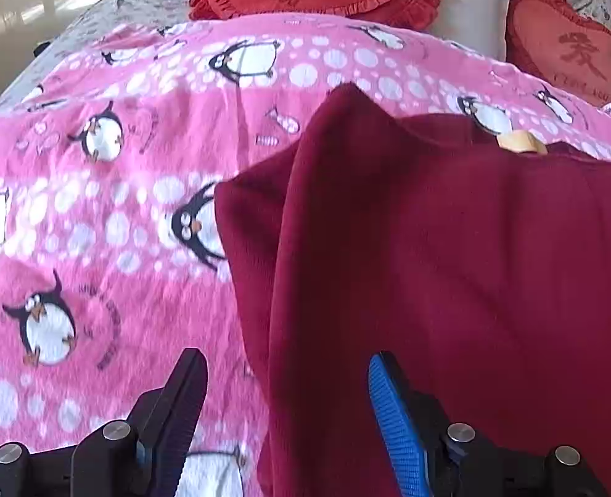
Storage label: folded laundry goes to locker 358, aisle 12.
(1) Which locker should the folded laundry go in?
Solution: Locker 358
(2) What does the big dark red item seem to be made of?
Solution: Soft fabric, possibly knit
(3) Estimate, in the real 3D scene, the distance from the dark red knit garment at pixel (477, 311) to the pink penguin blanket at pixel (55, 237).
Solution: 244 mm
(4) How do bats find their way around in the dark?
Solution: Many bats make high-pitched calls and listen for the echoes, which is called echolocation.
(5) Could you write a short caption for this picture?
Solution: A robot gripper hovers over a dark red garment laid on a pink penguin-print blanket.
(6) What is the direct line distance between the spot at pixel (97, 274) and the spot at pixel (219, 308)?
Solution: 74 mm
(7) Please identify which of the spot at pixel (290, 276) and the pink penguin blanket at pixel (55, 237) is nearest the camera.
Solution: the spot at pixel (290, 276)
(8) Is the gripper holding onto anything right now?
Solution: No, its fingers are open and don't appear to be gripping anything.
